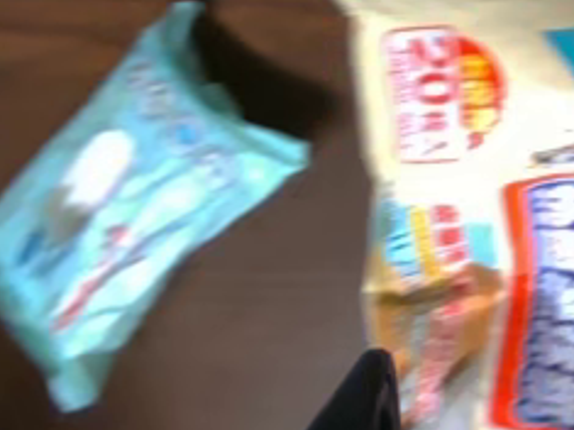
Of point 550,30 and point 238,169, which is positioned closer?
point 550,30

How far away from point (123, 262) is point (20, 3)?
11.8 centimetres

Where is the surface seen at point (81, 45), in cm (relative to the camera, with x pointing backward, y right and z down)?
(-31.7, -7.5, -6.4)

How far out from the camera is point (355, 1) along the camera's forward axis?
21.7 cm

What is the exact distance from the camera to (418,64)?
21.4cm

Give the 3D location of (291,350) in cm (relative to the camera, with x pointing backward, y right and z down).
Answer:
(-29.0, 0.4, 4.7)

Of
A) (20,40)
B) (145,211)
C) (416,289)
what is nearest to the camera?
(416,289)

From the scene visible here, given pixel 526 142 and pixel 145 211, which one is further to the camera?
pixel 145 211

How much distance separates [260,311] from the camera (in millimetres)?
294

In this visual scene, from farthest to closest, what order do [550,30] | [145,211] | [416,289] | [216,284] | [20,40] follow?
[20,40], [216,284], [145,211], [416,289], [550,30]

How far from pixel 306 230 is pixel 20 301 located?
0.322 ft

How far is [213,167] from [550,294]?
4.38 inches

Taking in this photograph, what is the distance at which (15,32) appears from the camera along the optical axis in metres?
0.33

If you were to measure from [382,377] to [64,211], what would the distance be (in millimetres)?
219

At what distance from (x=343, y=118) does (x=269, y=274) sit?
61 millimetres

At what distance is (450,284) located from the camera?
9.14 inches

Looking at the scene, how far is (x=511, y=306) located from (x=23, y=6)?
22.1 centimetres

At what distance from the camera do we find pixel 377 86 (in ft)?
0.74

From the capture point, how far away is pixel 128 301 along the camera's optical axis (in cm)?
28.0

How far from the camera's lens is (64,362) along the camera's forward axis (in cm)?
28.8

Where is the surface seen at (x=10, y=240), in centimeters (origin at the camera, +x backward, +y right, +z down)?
(-30.5, -9.2, 0.8)

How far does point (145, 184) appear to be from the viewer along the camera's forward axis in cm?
27.3

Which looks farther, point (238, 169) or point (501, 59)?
point (238, 169)
